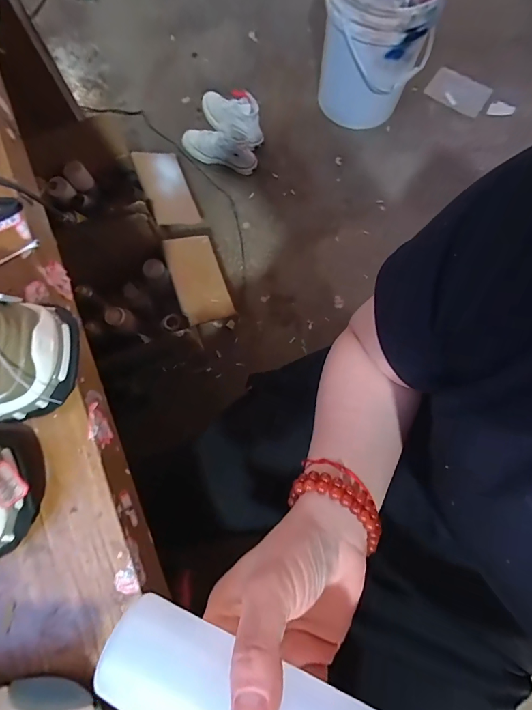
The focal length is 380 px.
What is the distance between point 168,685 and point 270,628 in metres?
0.055

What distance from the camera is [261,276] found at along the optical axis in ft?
3.671

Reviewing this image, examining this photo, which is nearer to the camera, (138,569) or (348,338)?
(138,569)

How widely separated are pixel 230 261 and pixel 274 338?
27.0 cm

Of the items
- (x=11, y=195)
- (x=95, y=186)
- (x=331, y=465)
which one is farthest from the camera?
(x=95, y=186)

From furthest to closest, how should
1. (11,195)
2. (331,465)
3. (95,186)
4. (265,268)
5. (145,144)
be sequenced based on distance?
(145,144) → (265,268) → (95,186) → (11,195) → (331,465)

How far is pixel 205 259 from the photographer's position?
0.887 m

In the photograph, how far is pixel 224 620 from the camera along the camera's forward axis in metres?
0.228

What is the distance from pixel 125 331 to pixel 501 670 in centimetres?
85.3

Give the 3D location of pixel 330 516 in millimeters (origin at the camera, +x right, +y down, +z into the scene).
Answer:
(42, 104, 253)

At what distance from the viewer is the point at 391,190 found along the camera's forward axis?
117.6 cm

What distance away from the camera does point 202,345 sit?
1.069 m

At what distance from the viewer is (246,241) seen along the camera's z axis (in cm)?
116.0

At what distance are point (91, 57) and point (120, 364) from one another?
1.167 metres

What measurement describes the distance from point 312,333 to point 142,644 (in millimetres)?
935

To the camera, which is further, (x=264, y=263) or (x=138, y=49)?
(x=138, y=49)

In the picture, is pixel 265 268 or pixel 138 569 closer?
pixel 138 569

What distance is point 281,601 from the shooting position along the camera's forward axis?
199 millimetres

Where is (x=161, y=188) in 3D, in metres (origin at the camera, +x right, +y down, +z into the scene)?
(-0.268, -0.431, 0.959)

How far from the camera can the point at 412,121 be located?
3.957 ft

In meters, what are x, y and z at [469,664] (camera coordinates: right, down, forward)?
(0.221, 0.333, 0.427)

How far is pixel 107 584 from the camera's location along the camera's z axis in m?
0.278

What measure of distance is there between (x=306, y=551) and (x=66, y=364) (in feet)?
0.694
